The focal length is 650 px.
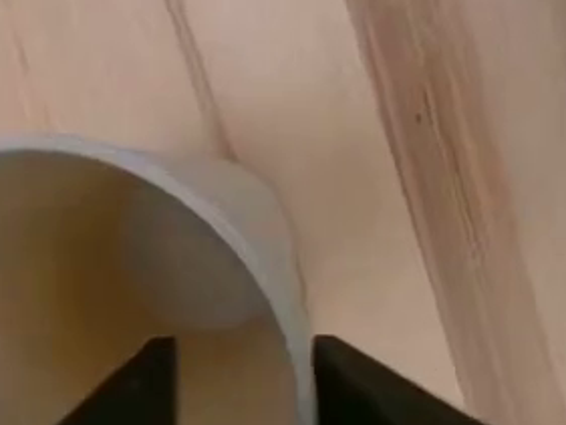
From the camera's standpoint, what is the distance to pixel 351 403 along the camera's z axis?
8.6 cm

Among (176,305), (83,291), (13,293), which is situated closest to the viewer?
(13,293)

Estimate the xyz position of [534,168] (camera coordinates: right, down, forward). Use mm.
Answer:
(67, -12, 189)

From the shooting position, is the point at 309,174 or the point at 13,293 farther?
the point at 309,174

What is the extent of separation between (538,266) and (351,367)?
0.395 ft

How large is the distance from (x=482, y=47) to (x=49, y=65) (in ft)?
0.41

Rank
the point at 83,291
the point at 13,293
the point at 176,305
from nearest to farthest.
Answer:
the point at 13,293
the point at 83,291
the point at 176,305

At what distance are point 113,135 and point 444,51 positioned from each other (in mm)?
98

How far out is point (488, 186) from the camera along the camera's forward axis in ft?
0.63

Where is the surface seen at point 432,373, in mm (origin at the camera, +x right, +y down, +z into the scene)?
(44, 49, 204)

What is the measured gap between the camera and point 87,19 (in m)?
0.19

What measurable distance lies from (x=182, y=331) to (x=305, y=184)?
6.1cm

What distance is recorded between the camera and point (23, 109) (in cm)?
20.2

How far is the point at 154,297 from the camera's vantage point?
204mm

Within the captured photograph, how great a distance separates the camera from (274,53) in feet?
0.62

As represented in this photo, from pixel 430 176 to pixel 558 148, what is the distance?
1.31 inches

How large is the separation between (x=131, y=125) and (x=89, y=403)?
137 millimetres

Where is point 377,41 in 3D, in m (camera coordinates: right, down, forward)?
(0.025, -0.047, 0.187)

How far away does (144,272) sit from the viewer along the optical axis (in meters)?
0.20

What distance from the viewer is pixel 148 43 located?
0.634ft

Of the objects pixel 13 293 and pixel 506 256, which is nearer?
pixel 13 293

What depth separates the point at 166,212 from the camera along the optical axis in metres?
0.20
